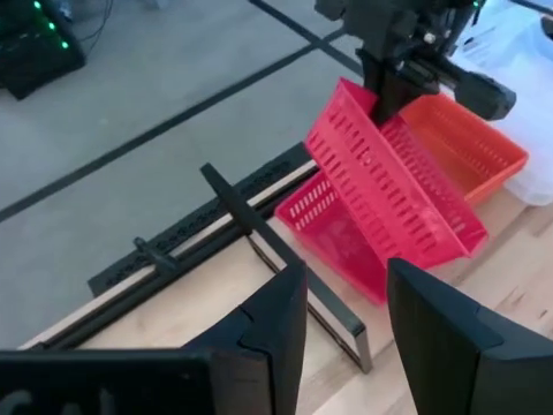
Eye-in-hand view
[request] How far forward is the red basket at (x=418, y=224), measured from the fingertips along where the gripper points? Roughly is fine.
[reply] 0.14 m
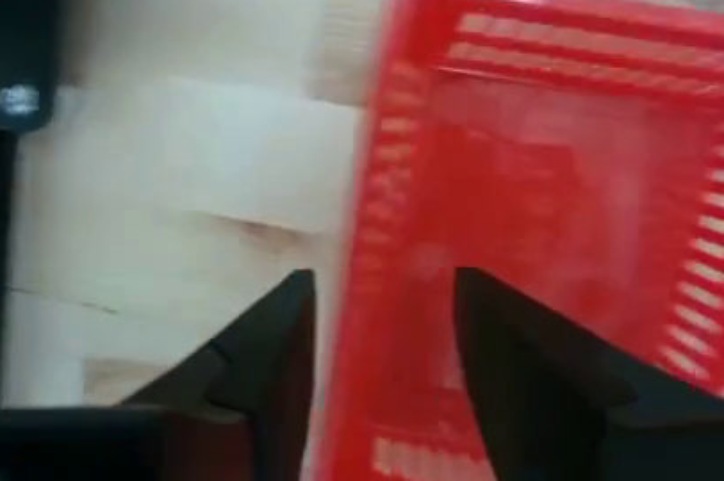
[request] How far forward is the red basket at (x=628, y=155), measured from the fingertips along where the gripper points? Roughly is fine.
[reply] 0.08 m
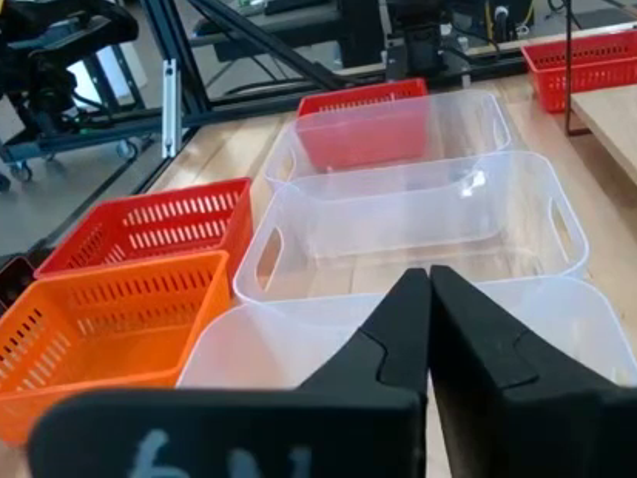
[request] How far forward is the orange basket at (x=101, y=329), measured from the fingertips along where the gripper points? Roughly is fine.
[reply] 0.23 m
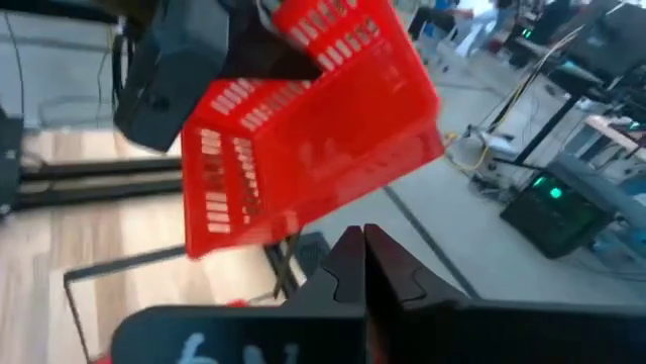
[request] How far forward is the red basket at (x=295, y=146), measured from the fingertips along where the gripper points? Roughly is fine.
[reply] 0.13 m
